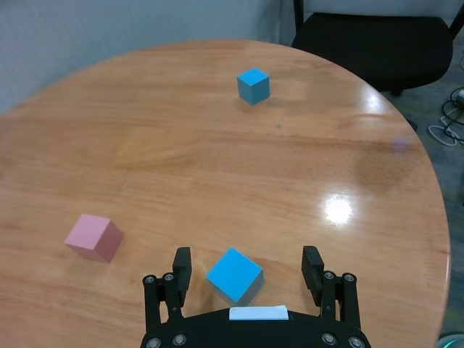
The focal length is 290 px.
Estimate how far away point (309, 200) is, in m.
0.27
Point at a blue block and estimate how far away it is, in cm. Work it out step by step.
Position in the image: (254, 81)
Endpoints: (253, 68), (253, 104)
Span in pixels = 104 - 68 = 36 px
Actual span ~ 4.7 cm
Depth = focal length * actual span / span in pixels = 290 * 4.7 / 36 = 37.9 cm
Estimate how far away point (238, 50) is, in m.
0.46
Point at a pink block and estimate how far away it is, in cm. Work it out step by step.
Position in the image: (94, 237)
Endpoints: (74, 225), (116, 249)
Span in pixels = sqrt((116 - 74)**2 + (249 - 225)**2) = 48 px
Actual span ~ 4.1 cm
Depth = focal length * actual span / span in pixels = 290 * 4.1 / 48 = 24.8 cm
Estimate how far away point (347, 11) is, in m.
1.15
